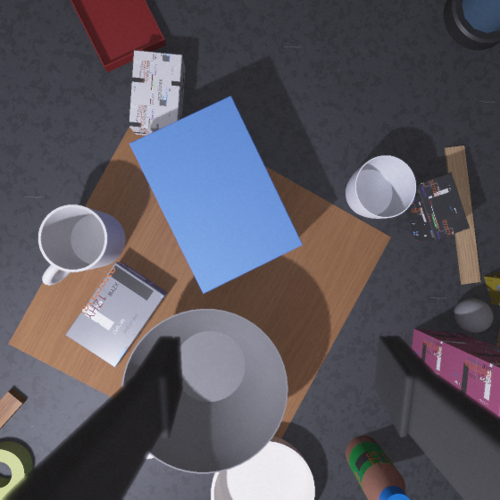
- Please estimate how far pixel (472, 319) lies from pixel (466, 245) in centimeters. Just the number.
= 9.7
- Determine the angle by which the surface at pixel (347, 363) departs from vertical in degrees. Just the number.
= 90
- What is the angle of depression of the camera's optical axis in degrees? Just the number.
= 87
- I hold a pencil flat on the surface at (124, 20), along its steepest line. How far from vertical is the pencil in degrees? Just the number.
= 90
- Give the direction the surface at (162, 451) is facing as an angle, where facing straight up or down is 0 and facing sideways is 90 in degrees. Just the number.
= 72
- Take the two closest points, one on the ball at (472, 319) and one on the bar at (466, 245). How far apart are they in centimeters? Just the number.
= 2.0
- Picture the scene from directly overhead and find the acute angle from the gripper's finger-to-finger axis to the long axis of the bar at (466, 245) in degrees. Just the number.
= 83
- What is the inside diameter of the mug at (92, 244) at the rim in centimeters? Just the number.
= 6.5
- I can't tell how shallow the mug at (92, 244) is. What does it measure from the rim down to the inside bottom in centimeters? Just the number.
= 7.2
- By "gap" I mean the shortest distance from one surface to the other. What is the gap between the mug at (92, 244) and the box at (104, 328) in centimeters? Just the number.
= 0.6
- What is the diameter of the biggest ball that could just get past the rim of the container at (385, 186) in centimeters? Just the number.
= 6.9
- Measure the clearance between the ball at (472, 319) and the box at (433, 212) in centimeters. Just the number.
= 8.7
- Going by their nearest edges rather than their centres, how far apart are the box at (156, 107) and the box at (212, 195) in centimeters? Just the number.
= 0.4
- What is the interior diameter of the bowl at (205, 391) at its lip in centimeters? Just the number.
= 16.8
